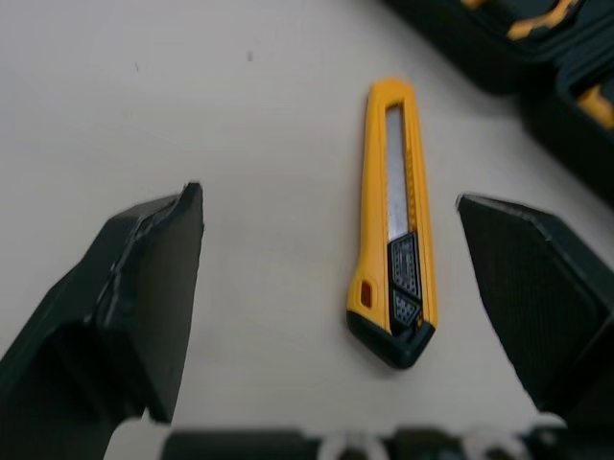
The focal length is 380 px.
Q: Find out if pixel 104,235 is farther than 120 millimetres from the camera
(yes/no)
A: no
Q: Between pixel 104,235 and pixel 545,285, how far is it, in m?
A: Around 0.08 metres.
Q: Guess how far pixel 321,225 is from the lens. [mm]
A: Somewhere near 183 millimetres.
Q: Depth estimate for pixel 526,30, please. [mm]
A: The depth is 215 millimetres.
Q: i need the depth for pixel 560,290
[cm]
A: Approximately 6 centimetres.
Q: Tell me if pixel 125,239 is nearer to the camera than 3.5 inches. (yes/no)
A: yes
